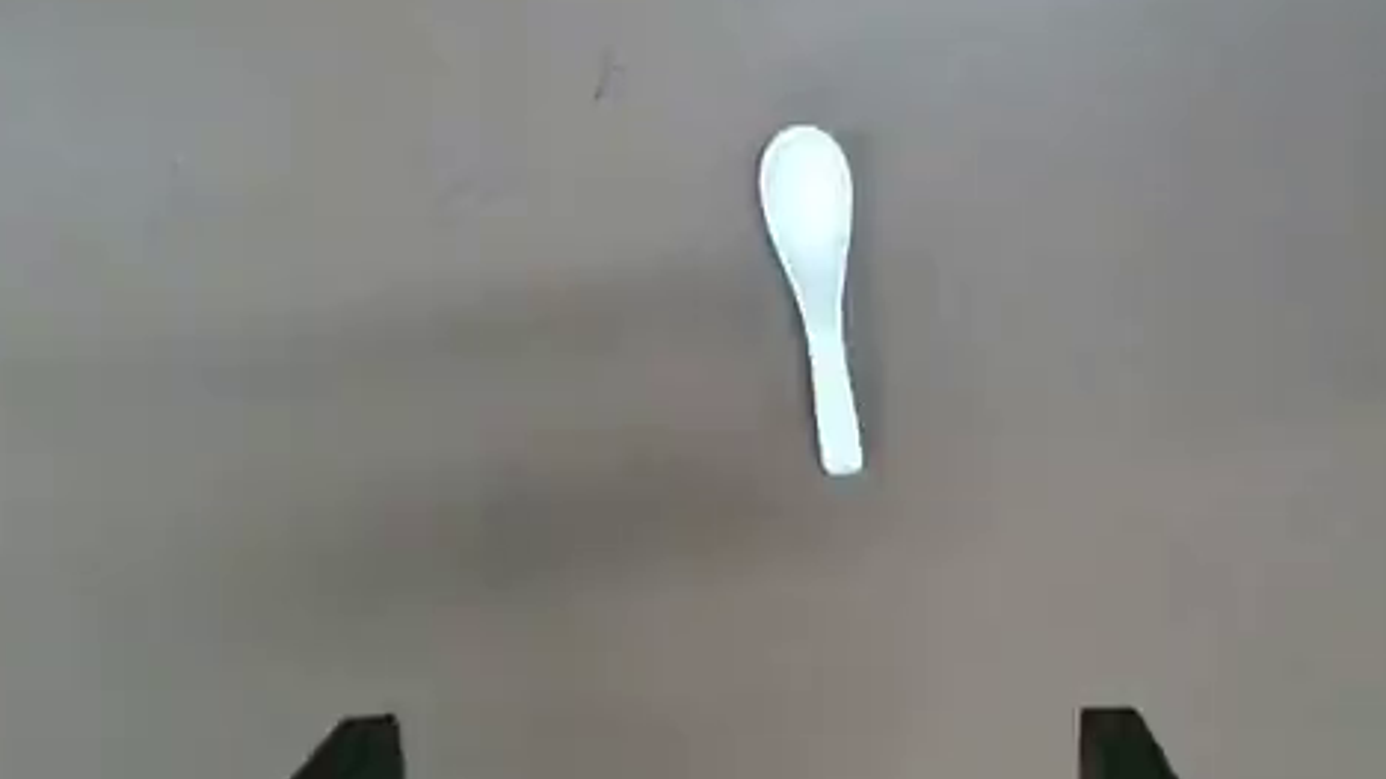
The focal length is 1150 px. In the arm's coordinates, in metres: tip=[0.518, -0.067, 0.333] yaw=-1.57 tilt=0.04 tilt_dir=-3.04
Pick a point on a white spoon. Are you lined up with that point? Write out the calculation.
White spoon: pixel (801, 170)
Where the gripper would land: (794, 324)
Error right in the image ≈ 0.004 m
Error up in the image ≈ 0.064 m
Image right, in the arm's axes = (cos(yaw), sin(yaw)) = (cos(-1.57), sin(-1.57)) = (0.001, -1.000)
Image up, in the arm's axes = (-sin(yaw), cos(yaw)) = (1.000, 0.001)
Move = error right · image right + error up · image up = 0.004 · (0.001, -1.000) + 0.064 · (1.000, 0.001) = (0.064, -0.004) m
Target = tip + move = (0.518, -0.067) + (0.064, -0.004) = (0.582, -0.071) m
Length of the move = √(0.064² + (-0.004)²) = 0.064 m
Lined up (within 0.02 m)? 0.064 ≥ 0.02, so no
